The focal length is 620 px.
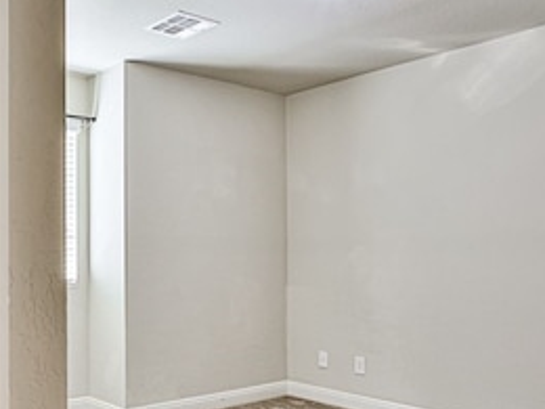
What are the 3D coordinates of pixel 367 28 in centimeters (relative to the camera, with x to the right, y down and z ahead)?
(48, -97, 380)

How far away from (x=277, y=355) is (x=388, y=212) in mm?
1367

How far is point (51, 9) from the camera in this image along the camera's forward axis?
1.11 metres

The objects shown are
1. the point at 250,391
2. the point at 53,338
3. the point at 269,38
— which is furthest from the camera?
the point at 250,391

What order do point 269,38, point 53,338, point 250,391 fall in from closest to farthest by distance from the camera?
point 53,338, point 269,38, point 250,391

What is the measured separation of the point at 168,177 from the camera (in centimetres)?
426

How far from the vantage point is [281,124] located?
5128 millimetres

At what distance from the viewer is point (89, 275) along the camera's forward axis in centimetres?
423

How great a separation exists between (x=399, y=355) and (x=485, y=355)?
1.76 ft

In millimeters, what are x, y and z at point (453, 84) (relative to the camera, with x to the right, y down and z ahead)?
(1047, -716, 4319)

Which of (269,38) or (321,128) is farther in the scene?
(321,128)

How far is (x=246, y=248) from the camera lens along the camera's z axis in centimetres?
473

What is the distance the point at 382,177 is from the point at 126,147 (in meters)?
1.76

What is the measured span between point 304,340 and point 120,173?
6.45 feet

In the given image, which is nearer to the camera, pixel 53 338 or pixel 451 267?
pixel 53 338

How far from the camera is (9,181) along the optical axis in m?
1.02

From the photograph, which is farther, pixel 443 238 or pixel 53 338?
pixel 443 238

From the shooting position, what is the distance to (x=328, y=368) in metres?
4.75

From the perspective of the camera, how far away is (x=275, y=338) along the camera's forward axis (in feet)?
16.1

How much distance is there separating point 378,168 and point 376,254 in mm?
589

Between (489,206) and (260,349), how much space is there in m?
1.82

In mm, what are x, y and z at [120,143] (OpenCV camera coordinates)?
(-1011, -408, 4046)

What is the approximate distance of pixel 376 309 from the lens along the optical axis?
453cm
